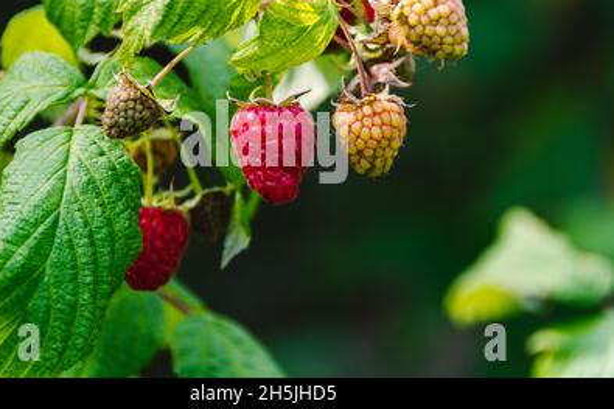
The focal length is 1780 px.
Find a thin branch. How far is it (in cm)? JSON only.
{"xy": [356, 56], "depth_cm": 39.5}
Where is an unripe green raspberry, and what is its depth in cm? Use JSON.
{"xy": [372, 132], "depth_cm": 38.8}
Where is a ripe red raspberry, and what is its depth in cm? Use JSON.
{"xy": [274, 148], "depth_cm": 39.4}
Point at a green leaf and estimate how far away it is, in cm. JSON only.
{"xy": [50, 254], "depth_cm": 39.1}
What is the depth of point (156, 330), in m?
0.475
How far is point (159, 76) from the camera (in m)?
0.393
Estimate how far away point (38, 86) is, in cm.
40.7
